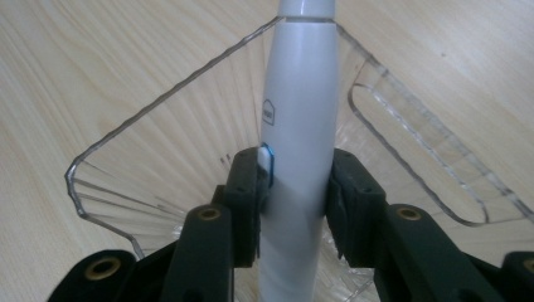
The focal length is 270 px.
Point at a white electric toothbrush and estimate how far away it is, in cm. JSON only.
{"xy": [301, 92], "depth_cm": 7.7}
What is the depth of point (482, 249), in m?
0.167
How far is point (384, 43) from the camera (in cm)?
21.4
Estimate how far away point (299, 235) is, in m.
0.089
